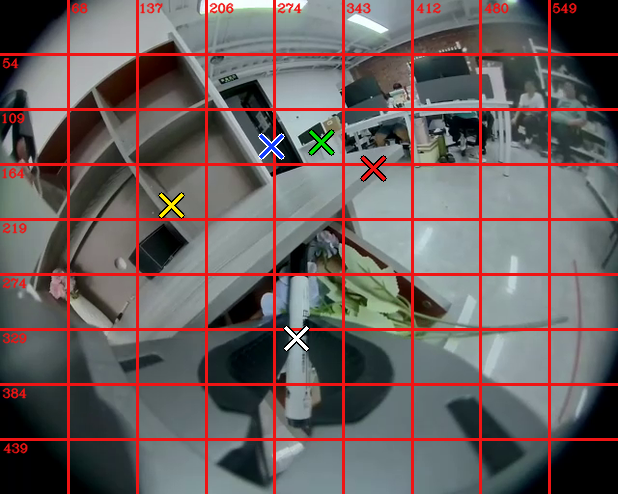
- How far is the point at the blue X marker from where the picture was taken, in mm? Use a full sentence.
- Judging by eye, the point at the blue X marker is 3343 mm from the camera.
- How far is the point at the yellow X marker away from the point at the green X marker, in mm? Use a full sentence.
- Taking depth into account, the point at the yellow X marker and the point at the green X marker are 3082 mm apart.
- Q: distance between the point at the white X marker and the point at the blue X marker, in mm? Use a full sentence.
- The estimated distance from the point at the blue X marker to the point at the white X marker is 4294 mm.
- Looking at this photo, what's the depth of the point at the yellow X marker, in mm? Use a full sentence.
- The z-distance from the camera to the point at the yellow X marker is 361 mm.
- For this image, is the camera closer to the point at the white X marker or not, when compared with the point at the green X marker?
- yep
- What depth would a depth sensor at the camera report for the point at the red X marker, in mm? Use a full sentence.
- From the lens, the point at the red X marker is about 125 mm away.
